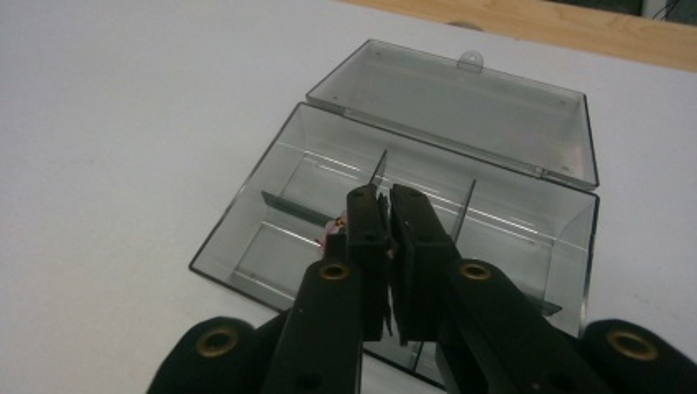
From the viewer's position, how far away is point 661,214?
0.23 m

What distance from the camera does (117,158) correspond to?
268 mm

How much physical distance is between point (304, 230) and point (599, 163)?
21.2 centimetres

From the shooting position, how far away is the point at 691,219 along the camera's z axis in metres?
0.23

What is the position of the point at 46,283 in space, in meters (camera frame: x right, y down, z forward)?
(-0.189, 0.054, 0.223)

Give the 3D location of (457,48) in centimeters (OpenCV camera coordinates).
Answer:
(9.7, -13.1, 31.1)

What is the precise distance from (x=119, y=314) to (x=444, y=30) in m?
0.34

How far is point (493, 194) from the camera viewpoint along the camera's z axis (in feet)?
0.74

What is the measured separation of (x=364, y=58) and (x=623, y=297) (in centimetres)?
25.4

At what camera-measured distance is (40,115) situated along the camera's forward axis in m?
0.29

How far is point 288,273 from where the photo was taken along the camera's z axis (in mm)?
219

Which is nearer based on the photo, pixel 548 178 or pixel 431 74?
pixel 548 178

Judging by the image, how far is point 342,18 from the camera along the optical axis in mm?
338

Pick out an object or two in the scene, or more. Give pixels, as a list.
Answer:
- clear plastic box [503,242]

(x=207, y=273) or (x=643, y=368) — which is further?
(x=207, y=273)

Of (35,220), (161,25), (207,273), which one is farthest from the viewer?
(161,25)

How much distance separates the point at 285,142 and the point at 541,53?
0.24 m

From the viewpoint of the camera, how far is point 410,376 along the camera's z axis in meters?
0.19
